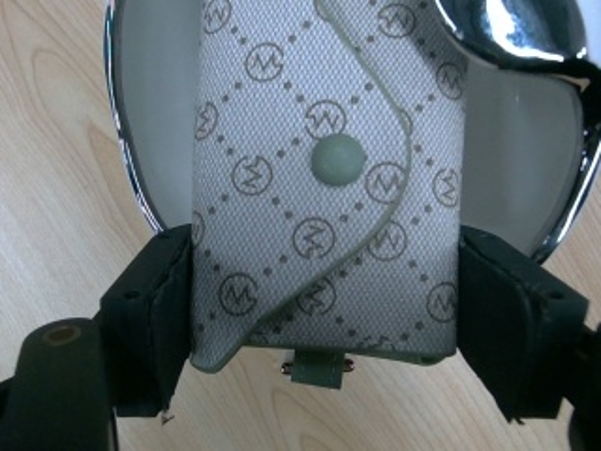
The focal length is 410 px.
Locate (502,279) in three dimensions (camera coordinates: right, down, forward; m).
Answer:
(0.035, 0.009, 0.073)

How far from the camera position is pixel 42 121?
18.4 centimetres

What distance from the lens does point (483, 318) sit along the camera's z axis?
3.07 inches

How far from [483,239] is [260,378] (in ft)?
0.48

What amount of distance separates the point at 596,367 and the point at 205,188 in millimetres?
69

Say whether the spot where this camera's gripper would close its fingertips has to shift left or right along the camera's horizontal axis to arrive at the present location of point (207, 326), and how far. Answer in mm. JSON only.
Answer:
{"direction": "left", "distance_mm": 22}

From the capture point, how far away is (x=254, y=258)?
73 mm

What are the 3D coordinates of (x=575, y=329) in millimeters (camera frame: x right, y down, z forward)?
(43, 16, 66)

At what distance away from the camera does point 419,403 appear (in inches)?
8.10

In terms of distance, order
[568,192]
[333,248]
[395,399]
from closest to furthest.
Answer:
[333,248]
[568,192]
[395,399]

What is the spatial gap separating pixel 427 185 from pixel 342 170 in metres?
0.02

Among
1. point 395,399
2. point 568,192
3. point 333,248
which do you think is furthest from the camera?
point 395,399

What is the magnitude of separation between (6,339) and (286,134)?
197 mm

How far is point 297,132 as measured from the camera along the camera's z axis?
0.07 m

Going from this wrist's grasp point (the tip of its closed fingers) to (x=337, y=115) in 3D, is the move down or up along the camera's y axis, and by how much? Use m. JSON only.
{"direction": "up", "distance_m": 0.026}

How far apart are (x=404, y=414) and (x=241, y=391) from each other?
0.271 feet

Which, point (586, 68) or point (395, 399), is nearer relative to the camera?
point (586, 68)

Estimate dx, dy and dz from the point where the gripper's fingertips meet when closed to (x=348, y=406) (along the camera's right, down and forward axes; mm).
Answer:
(19, 84, 91)

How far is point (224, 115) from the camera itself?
0.07 meters

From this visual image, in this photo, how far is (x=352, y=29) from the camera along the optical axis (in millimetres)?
76

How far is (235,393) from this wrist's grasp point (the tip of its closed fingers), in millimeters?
122

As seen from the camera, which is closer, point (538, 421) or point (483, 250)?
point (483, 250)

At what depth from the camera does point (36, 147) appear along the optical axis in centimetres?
18.5

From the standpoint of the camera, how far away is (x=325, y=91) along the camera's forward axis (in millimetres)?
73

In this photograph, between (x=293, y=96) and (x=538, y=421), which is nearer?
(x=293, y=96)

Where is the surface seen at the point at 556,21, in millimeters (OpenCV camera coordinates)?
(47, -38, 77)

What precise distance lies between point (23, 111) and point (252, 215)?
0.561 ft
